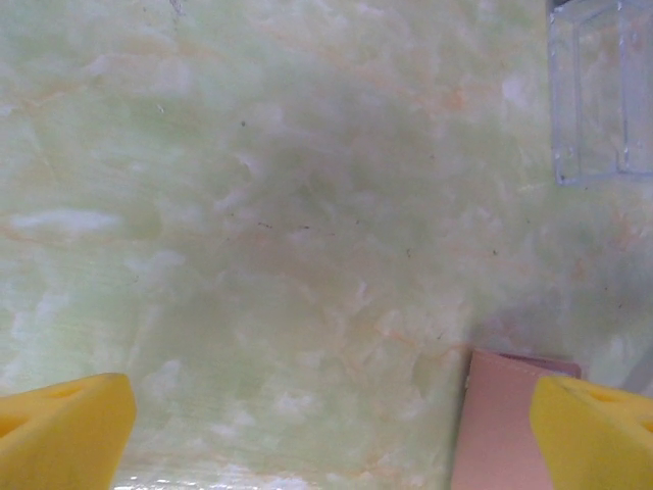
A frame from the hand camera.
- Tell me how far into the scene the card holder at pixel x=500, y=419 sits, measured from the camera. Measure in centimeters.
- 16.9 cm, roughly.
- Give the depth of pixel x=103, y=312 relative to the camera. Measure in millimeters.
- Its depth is about 134 mm.
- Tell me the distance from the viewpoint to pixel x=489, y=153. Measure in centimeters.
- 20.7 cm or so.
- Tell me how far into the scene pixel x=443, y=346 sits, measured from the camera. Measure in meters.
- 0.189 m.
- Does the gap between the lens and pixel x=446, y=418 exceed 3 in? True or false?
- True
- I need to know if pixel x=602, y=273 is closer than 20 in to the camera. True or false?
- True
